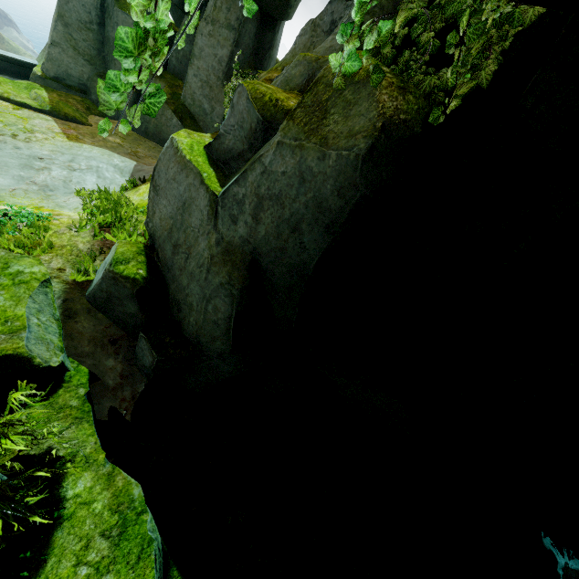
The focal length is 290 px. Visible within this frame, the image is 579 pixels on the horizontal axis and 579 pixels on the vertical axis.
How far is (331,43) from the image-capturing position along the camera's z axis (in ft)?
19.0

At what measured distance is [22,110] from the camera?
1042cm

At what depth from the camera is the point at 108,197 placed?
274 inches

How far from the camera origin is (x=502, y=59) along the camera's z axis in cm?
327

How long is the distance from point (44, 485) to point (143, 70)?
13.6 ft

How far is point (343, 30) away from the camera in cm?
249

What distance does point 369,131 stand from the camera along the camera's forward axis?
2817 millimetres

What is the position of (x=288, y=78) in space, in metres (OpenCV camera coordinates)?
(-0.03, -3.60, 4.98)

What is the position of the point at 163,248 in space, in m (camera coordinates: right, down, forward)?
(-1.99, -0.64, 4.59)

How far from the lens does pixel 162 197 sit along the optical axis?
4.47m

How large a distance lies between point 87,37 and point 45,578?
1807 centimetres

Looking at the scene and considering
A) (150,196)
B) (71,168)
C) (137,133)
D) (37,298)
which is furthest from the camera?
(137,133)

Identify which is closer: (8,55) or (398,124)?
(398,124)

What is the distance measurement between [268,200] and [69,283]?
12.0ft

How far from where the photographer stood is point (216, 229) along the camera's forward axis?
156 inches

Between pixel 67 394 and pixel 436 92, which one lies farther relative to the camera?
pixel 67 394

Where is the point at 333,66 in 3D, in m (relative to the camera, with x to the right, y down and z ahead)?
(0.39, -1.98, 2.59)

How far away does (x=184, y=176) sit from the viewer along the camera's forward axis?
416cm

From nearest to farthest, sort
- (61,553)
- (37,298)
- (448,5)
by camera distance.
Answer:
1. (61,553)
2. (448,5)
3. (37,298)

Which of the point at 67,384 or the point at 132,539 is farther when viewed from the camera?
the point at 67,384

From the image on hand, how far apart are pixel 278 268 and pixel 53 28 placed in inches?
656

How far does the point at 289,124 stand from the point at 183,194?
1.91 metres

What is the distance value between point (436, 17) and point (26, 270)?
6.26m
